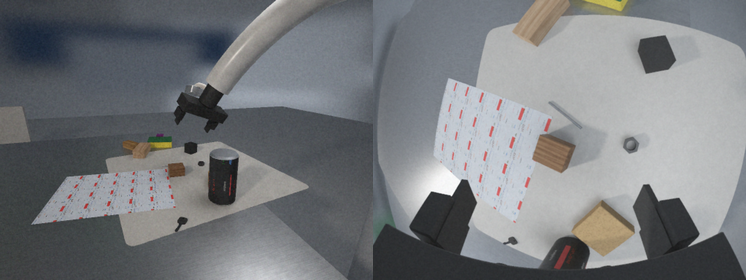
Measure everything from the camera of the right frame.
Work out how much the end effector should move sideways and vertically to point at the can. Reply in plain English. Translate 1.3 cm right and 16.3 cm down.
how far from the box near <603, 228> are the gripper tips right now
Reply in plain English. 15.9 cm in a straight line.
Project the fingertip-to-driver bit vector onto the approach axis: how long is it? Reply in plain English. Still 15.6 cm.
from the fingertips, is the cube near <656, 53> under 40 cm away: Yes
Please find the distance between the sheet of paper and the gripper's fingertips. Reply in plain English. 23.3 cm, roughly.
